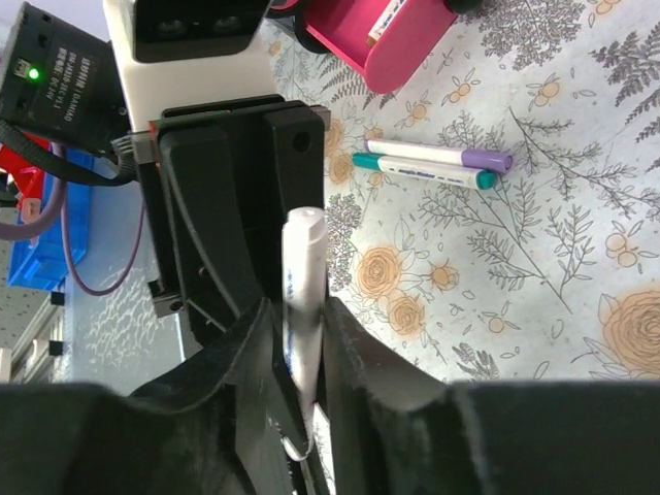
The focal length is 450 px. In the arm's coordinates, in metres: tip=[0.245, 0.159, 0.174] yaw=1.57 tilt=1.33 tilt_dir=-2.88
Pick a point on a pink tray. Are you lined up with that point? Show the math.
Pink tray: at (341, 20)
Going straight down, the gripper lands at: (507, 351)
Gap right in the image ≈ -0.095 m
Gap up in the image ≈ 0.312 m
Image right, in the arm's axes = (cos(yaw), sin(yaw)) = (cos(1.57), sin(1.57)) = (0.001, 1.000)
Image up, in the arm's axes = (-sin(yaw), cos(yaw)) = (-1.000, 0.001)
Move = gap right * image right + gap up * image up = -0.095 * (0.001, 1.000) + 0.312 * (-1.000, 0.001) = (-0.312, -0.095) m
Target = tip + move = (0.245, 0.159) + (-0.312, -0.095) = (-0.067, 0.064) m
Length of the move = sqrt((-0.312)^2 + (-0.095)^2) = 0.326 m
Lined up (within 0.02 m)? 0.326 >= 0.02, so no
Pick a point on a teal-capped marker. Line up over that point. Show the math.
Teal-capped marker: at (466, 177)
Going straight down, the gripper lands at: (507, 351)
Gap right in the image ≈ -0.003 m
Gap up in the image ≈ 0.111 m
Image right, in the arm's axes = (cos(yaw), sin(yaw)) = (cos(1.57), sin(1.57)) = (0.001, 1.000)
Image up, in the arm's axes = (-sin(yaw), cos(yaw)) = (-1.000, 0.001)
Move = gap right * image right + gap up * image up = -0.003 * (0.001, 1.000) + 0.111 * (-1.000, 0.001) = (-0.111, -0.003) m
Target = tip + move = (0.245, 0.159) + (-0.111, -0.003) = (0.134, 0.156) m
Length of the move = sqrt((-0.111)^2 + (-0.003)^2) = 0.111 m
Lined up to begin with (within 0.02 m)? 0.111 >= 0.02, so no
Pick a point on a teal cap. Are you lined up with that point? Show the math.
Teal cap: at (366, 160)
Going straight down, the gripper lands at: (507, 351)
Gap right in the image ≈ -0.083 m
Gap up in the image ≈ 0.159 m
Image right, in the arm's axes = (cos(yaw), sin(yaw)) = (cos(1.57), sin(1.57)) = (0.001, 1.000)
Image up, in the arm's axes = (-sin(yaw), cos(yaw)) = (-1.000, 0.001)
Move = gap right * image right + gap up * image up = -0.083 * (0.001, 1.000) + 0.159 * (-1.000, 0.001) = (-0.159, -0.083) m
Target = tip + move = (0.245, 0.159) + (-0.159, -0.083) = (0.086, 0.076) m
Length of the move = sqrt((-0.159)^2 + (-0.083)^2) = 0.179 m
Lined up (within 0.02 m)? 0.179 >= 0.02, so no
